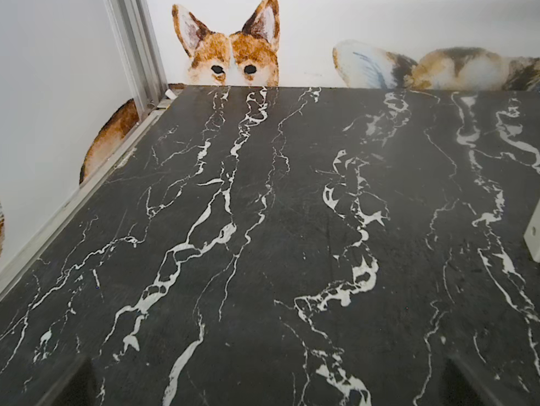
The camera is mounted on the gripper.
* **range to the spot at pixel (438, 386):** 0.20 meters
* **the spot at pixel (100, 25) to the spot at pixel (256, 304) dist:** 0.37 meters
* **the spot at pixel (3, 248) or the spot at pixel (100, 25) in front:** The spot at pixel (3, 248)
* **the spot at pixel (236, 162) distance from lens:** 0.36 meters
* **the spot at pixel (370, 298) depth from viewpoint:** 0.24 meters
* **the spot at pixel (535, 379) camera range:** 0.19 meters
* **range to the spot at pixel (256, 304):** 0.24 meters
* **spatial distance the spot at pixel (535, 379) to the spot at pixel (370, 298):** 0.09 meters
